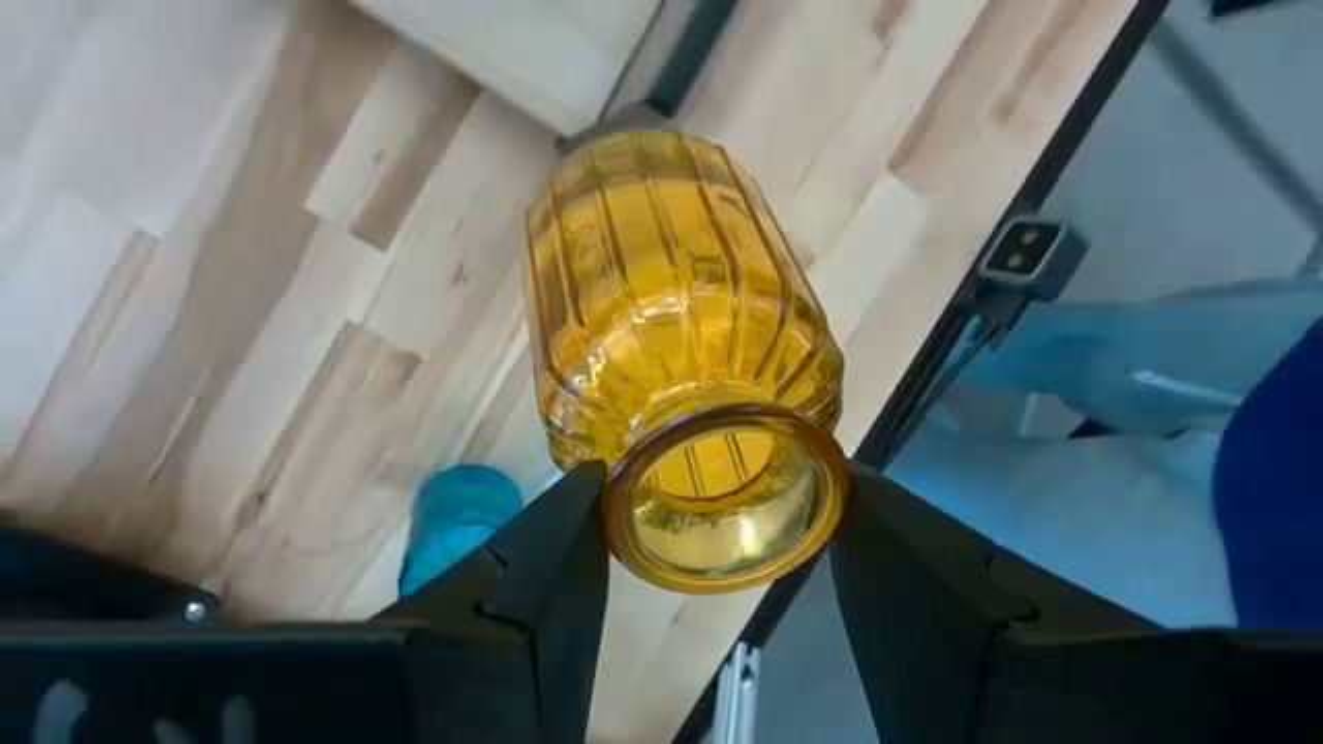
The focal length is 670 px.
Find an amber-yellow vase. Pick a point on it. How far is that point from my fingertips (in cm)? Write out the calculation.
Where the fingertips would meet: at (727, 494), depth: about 11.0 cm
Amber-yellow vase: at (683, 311), depth: about 10.5 cm
Ahead = object depth - fingertip depth = 10.5 - 11.0 = -0.5 cm
Right of the fingertips: about -0.7 cm
Down from the fingertips: about -3.0 cm
Total distance = sqrt(ahead^2 + right^2 + down^2) = sqrt((-0.5)^2 + (-0.7)^2 + (-3.0)^2) = 3.1 cm
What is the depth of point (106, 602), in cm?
33.6
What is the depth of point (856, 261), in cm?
42.6
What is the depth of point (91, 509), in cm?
33.7
